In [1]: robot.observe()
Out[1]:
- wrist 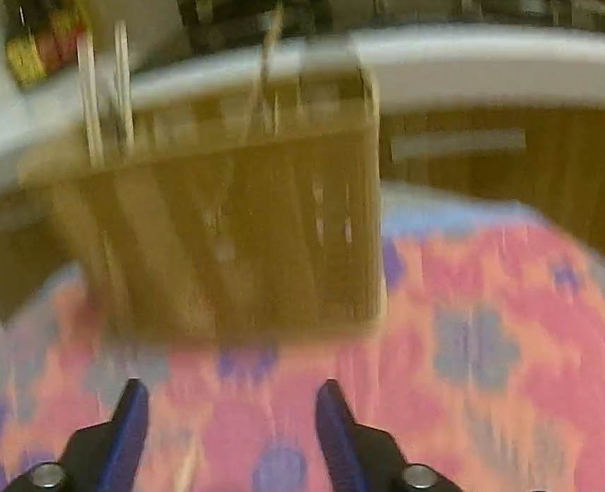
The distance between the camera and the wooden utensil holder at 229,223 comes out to 8.2 in.
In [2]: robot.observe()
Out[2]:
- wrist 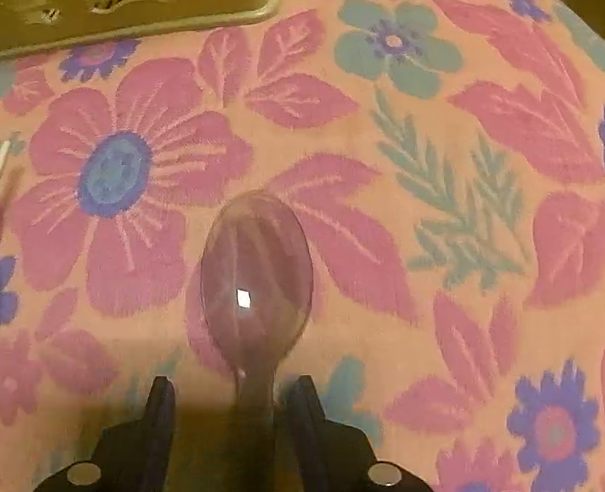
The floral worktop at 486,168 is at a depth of 6.2 in.
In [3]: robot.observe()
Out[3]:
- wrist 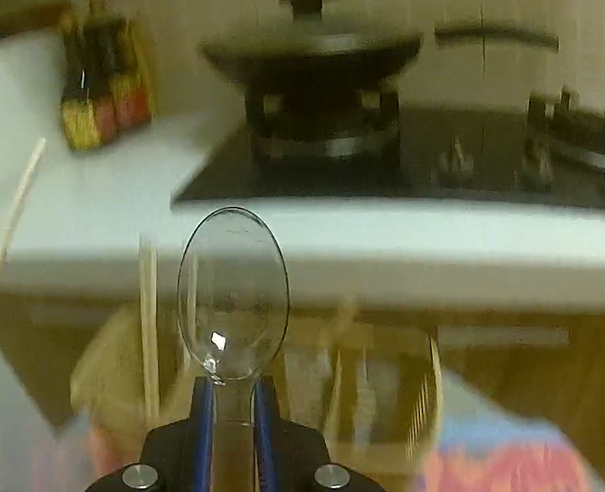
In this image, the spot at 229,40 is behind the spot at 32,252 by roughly 4.6 in.
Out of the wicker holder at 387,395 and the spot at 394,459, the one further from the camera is the wicker holder at 387,395.
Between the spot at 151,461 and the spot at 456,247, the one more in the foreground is the spot at 151,461.
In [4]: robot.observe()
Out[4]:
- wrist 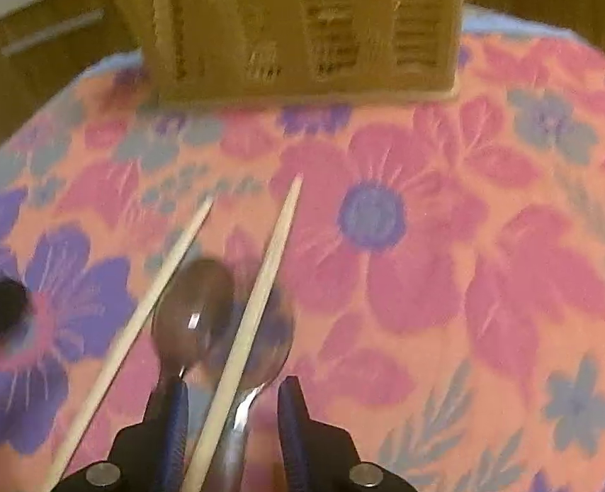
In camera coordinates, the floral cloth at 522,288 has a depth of 6.4 in.
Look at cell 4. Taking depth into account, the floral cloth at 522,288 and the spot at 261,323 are 4.2 in apart.
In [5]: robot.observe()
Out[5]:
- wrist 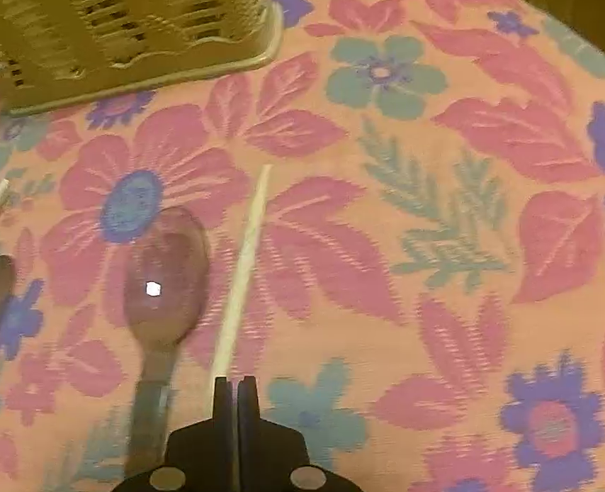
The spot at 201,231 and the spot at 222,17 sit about 4.4 in from each other.
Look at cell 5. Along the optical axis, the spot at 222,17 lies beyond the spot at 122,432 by 2.4 in.
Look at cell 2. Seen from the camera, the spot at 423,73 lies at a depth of 6.9 in.
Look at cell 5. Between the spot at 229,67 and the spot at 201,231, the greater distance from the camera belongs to the spot at 229,67.
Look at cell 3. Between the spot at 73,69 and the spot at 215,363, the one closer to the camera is the spot at 215,363.
